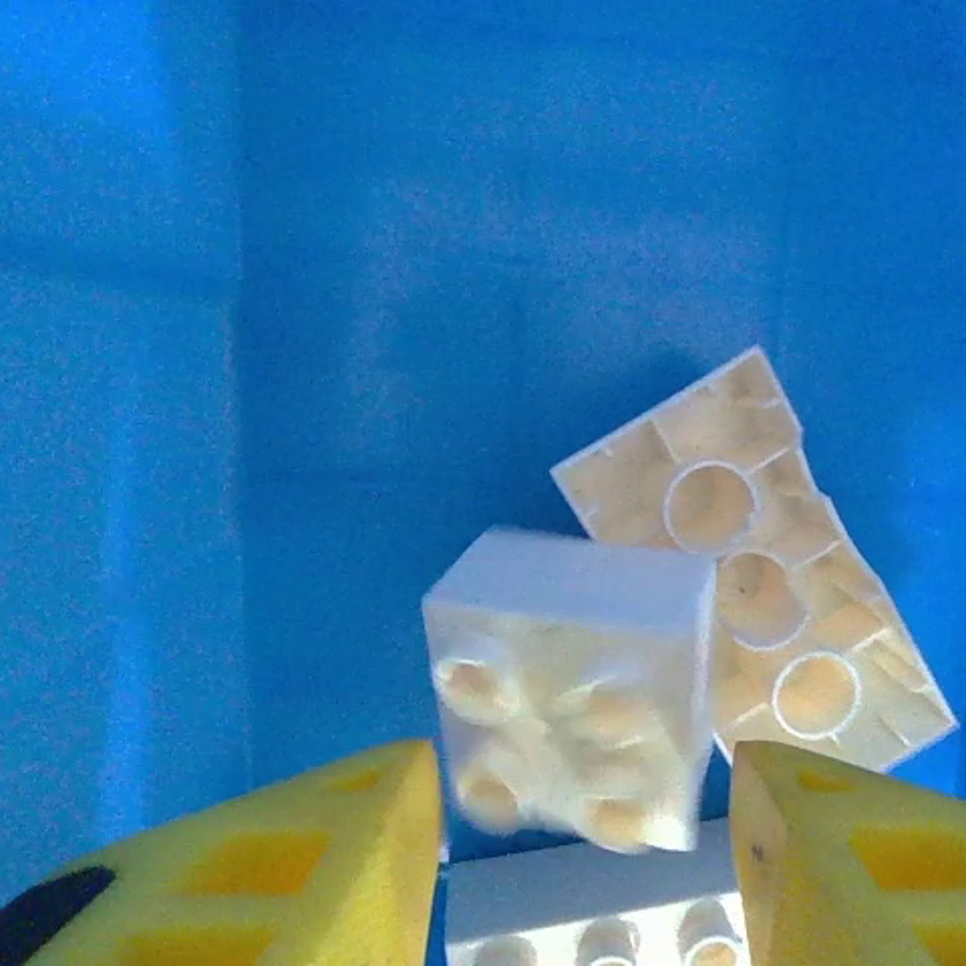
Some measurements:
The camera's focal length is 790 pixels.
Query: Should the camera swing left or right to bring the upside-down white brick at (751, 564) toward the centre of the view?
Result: right
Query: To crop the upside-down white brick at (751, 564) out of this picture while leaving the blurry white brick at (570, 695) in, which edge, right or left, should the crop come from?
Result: right
